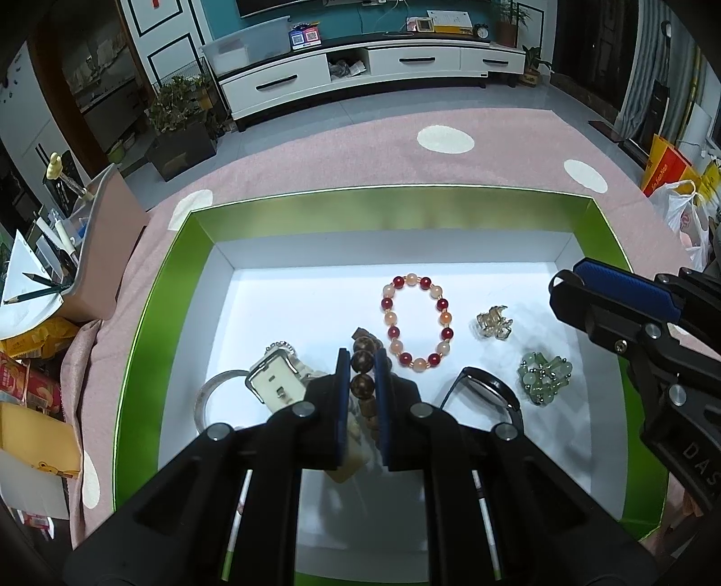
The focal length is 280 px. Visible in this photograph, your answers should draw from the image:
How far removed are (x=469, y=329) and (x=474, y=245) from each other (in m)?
0.057

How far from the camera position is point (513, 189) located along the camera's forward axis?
0.442 feet

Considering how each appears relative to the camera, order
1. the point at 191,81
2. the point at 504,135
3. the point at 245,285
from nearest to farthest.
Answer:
the point at 245,285 → the point at 504,135 → the point at 191,81

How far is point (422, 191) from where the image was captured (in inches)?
5.67

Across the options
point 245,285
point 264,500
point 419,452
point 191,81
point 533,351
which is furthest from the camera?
point 191,81

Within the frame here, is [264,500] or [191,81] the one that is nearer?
[264,500]

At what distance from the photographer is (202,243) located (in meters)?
0.175

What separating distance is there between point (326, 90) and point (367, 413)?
66.18 inches

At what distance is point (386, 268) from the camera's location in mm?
201

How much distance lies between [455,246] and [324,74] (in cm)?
156.9

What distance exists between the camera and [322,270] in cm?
20.6

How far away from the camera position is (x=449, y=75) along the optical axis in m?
1.336

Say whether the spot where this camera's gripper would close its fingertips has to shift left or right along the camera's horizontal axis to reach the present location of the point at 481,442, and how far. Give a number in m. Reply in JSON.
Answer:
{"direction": "right", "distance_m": 0.036}

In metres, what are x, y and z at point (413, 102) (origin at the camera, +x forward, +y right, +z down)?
(1.318, 0.304, -1.049)

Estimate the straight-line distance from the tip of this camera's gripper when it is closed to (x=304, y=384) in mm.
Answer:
31

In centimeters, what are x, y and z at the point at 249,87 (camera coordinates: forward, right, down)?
(114.2, -60.5, -108.4)

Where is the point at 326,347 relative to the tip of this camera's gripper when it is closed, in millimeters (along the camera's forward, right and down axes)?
(46, -22, 6)

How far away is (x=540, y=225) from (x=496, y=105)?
170.6 cm

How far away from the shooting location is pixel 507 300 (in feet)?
0.580

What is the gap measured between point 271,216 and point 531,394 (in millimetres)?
195

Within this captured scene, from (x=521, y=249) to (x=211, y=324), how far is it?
23.5 centimetres

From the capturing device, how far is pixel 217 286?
0.194 m

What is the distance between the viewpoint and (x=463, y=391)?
5.85 inches

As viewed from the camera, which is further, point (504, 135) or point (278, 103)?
point (278, 103)

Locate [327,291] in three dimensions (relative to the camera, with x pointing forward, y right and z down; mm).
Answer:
(197, -24, 4)

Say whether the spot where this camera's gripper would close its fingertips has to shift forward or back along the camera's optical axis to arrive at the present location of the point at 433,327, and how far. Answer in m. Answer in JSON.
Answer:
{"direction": "forward", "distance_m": 0.044}

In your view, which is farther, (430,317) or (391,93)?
(391,93)
